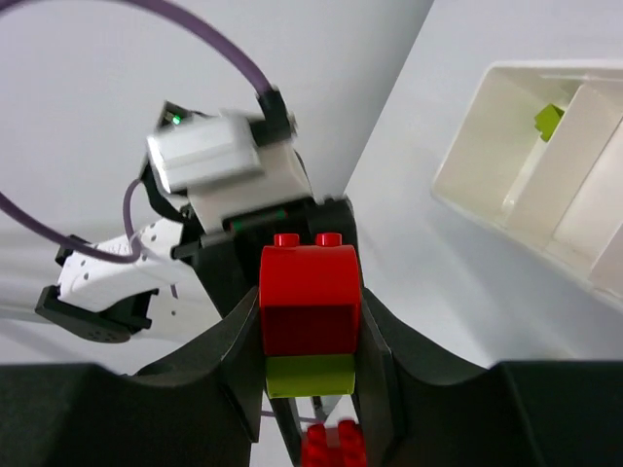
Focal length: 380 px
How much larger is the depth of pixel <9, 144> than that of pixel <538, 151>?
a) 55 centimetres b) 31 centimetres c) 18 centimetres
b

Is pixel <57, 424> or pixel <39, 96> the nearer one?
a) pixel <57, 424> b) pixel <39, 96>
a

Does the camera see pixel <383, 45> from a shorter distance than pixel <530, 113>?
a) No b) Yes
a

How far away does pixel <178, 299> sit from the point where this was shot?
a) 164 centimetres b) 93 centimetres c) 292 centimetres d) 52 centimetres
d

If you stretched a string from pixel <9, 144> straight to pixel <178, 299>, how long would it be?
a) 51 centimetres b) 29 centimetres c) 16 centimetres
a

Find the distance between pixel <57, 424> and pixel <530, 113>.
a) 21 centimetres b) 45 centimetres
b

